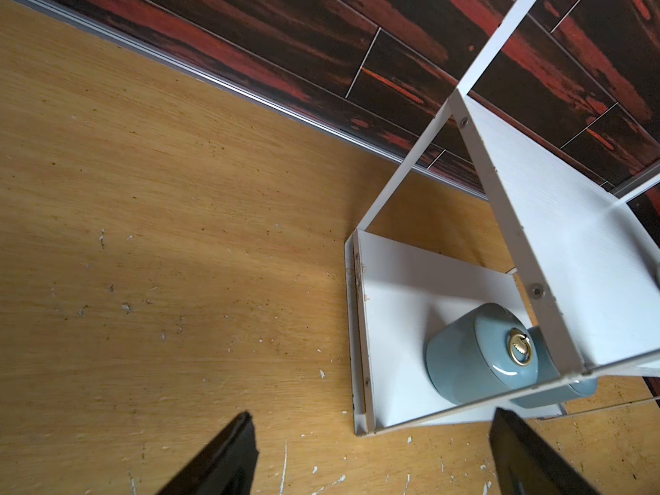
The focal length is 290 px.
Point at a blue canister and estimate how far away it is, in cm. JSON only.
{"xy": [481, 357], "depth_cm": 23.5}
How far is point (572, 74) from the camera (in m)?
0.460
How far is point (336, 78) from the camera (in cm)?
43.2
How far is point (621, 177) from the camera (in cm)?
69.5
